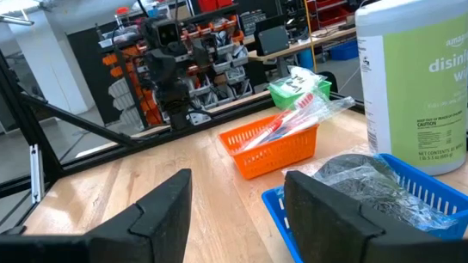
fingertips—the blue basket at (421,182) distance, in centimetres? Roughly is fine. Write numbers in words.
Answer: Twenty-five centimetres.
